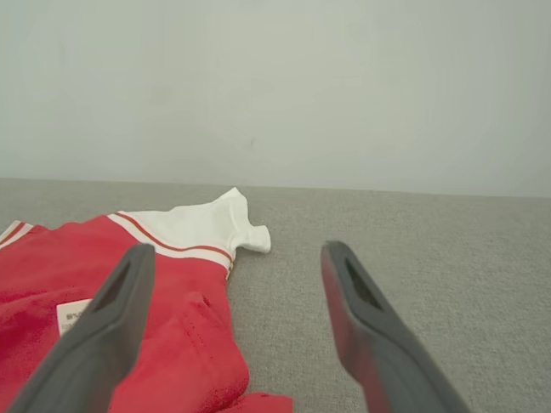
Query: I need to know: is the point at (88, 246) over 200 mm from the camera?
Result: Yes
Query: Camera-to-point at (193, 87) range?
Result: Roughly 587 mm
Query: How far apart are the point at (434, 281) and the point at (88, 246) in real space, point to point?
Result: Roughly 263 mm
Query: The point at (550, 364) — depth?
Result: Roughly 230 mm
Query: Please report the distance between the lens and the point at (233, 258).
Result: Roughly 307 mm
